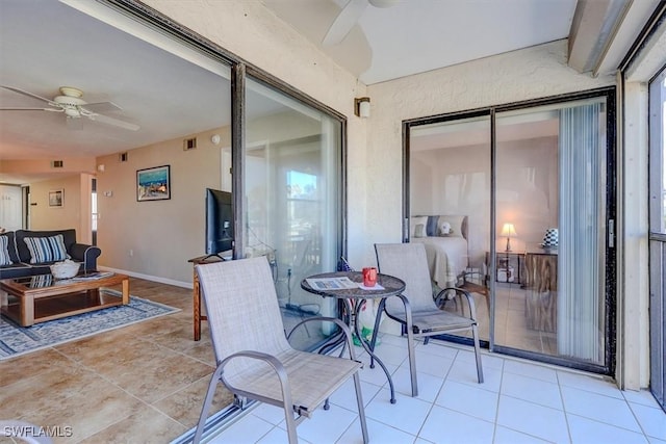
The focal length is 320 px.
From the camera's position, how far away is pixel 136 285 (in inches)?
210

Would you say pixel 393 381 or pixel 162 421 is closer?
pixel 162 421

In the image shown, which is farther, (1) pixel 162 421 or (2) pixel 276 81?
(2) pixel 276 81

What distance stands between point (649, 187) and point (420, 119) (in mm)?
1752

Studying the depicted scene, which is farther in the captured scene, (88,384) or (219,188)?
(219,188)

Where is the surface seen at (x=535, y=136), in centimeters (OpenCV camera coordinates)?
(170, -71, 266)

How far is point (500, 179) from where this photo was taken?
275 centimetres

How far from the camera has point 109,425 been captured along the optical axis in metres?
1.78

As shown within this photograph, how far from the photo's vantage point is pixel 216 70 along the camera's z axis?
202cm

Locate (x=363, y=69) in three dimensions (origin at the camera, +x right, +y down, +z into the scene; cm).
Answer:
(29, -143, 297)

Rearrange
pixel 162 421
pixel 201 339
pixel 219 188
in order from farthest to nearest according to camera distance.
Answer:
pixel 219 188 > pixel 201 339 > pixel 162 421

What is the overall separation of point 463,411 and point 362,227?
6.07ft

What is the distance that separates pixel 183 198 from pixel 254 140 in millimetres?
3580

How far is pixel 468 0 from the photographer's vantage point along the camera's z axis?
2.01m

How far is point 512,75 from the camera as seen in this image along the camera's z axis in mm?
2637

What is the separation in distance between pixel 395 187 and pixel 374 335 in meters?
1.45

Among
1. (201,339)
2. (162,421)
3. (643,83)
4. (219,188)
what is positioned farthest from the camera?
(219,188)

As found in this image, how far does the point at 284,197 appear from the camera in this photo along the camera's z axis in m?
2.50

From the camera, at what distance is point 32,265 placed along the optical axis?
475 centimetres

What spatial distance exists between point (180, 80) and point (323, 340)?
2.87m

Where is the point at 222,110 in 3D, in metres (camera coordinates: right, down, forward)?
(-1.40, -1.41, 4.02)

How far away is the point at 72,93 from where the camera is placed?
330 cm

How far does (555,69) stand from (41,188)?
38.2 ft
